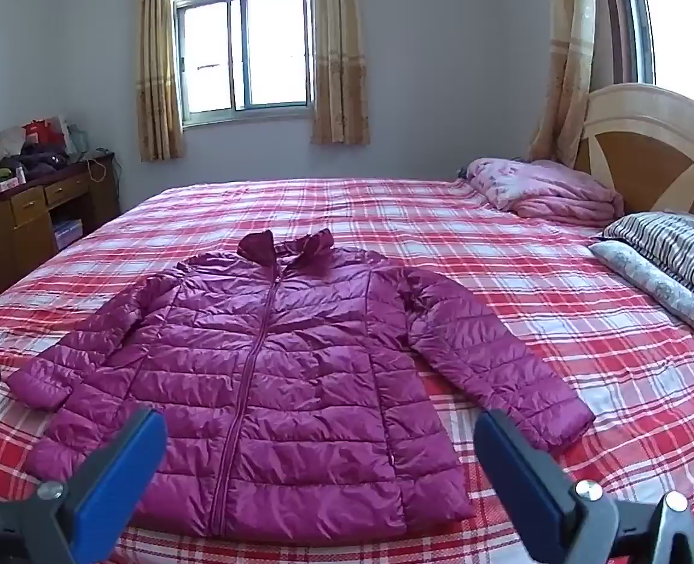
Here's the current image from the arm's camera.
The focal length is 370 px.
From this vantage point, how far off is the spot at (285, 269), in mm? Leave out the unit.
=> 682
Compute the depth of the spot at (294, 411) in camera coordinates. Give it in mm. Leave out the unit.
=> 366
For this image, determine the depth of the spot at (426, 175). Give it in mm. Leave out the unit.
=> 2414
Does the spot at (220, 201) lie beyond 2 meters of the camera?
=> No
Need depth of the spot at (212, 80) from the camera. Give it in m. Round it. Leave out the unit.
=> 2.26
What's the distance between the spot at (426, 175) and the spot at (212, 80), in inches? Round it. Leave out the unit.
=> 65
